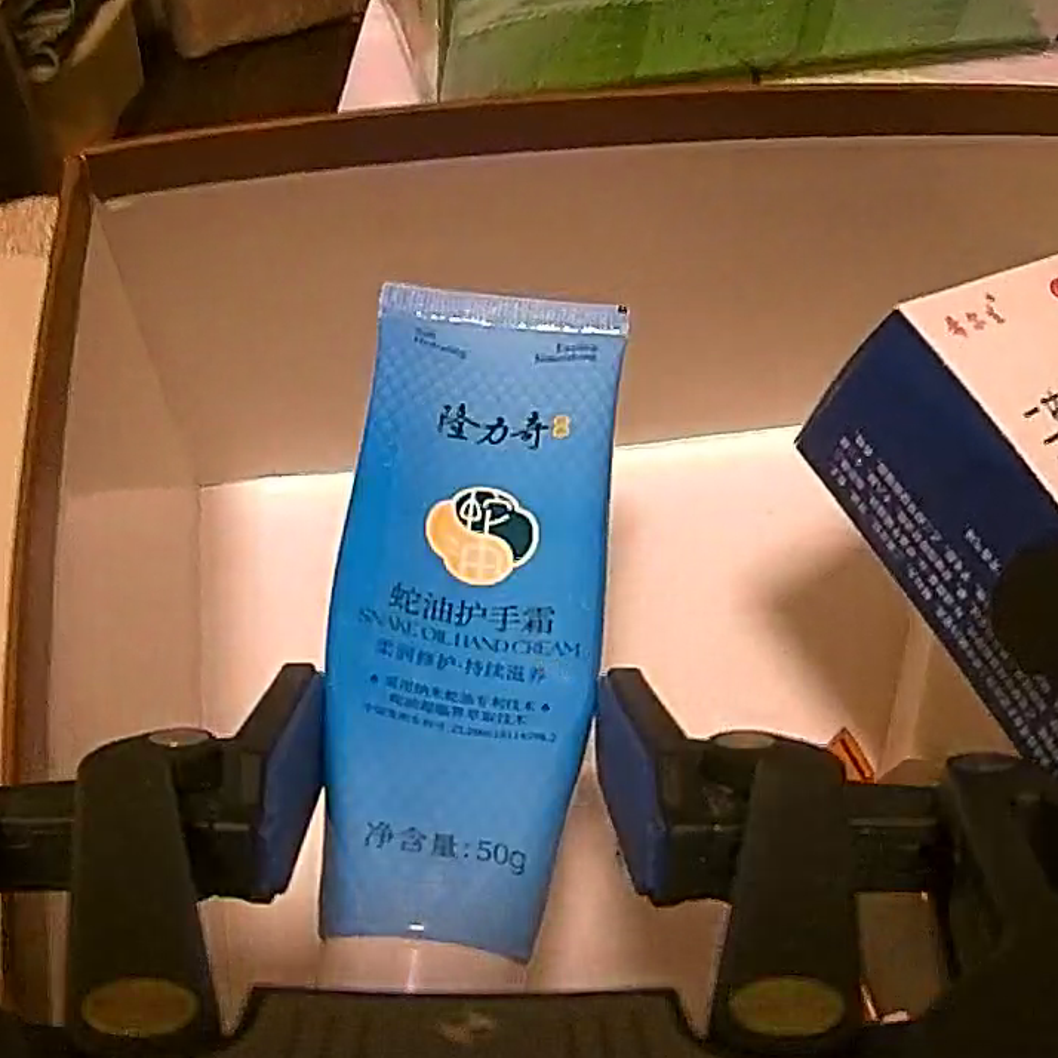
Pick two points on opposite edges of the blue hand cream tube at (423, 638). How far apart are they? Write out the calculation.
True size ≈ 3.9 cm
Endpoints: (328, 629), (599, 657)
Size in the image = √((599 − 328)² + (657 − 629)²) = 272 px
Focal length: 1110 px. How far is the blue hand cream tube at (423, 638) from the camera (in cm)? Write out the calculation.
Depth = focal length × true size / size in the image = 1110 × 3.9 / 272 = 15.9 cm
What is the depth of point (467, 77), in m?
0.337
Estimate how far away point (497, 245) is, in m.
0.218
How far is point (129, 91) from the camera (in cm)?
137.3
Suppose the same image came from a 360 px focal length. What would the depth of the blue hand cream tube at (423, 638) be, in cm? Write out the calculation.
Depth = focal length × true size / size in the image = 360 × 3.9 / 272 = 5.2 cm
